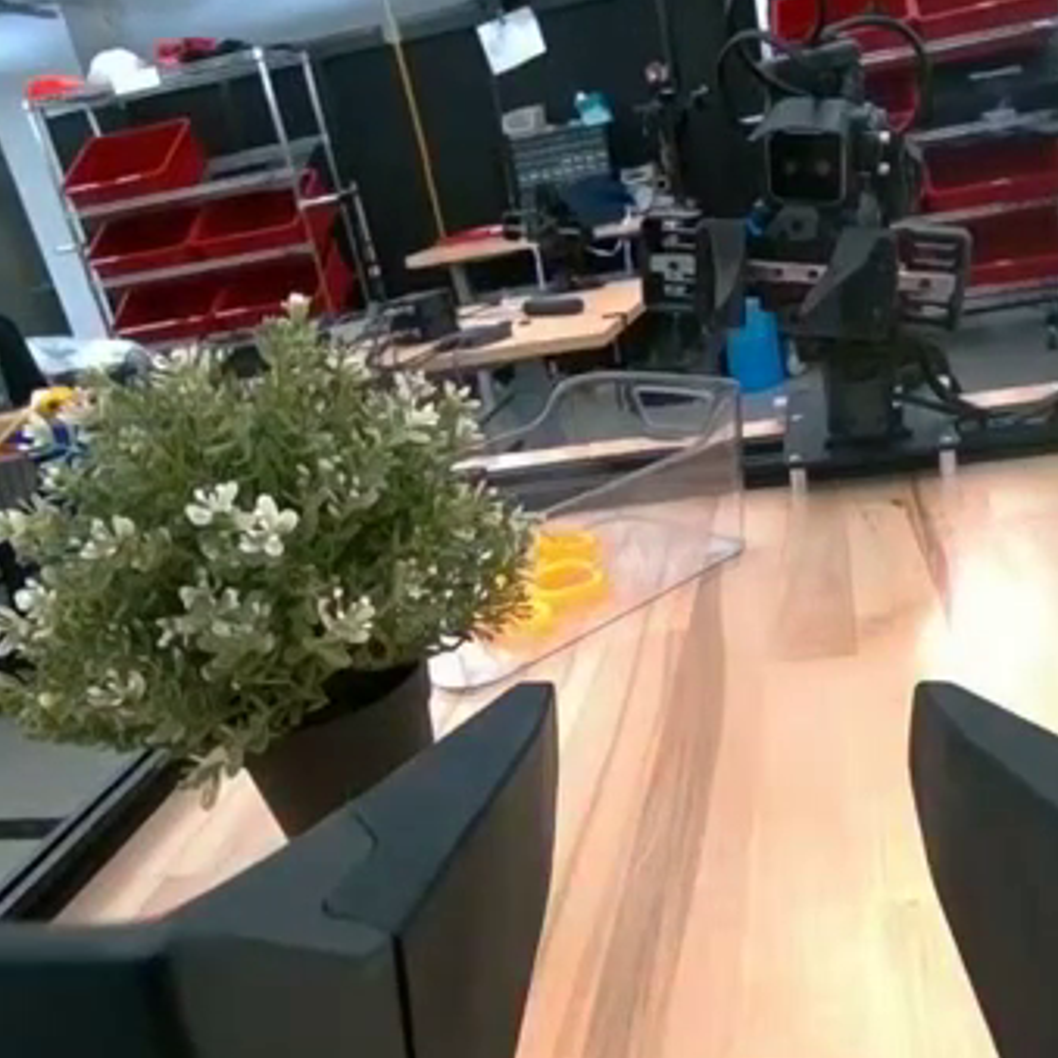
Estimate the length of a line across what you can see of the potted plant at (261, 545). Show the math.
True span ~ 15.9 cm
Opposite edges: (145, 747), (366, 366)
Span in pixels = sqrt((366 - 145)**2 + (747 - 366)**2) = 440 px
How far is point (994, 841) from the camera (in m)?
0.09
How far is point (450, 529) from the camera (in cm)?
37.4
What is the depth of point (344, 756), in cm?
39.3
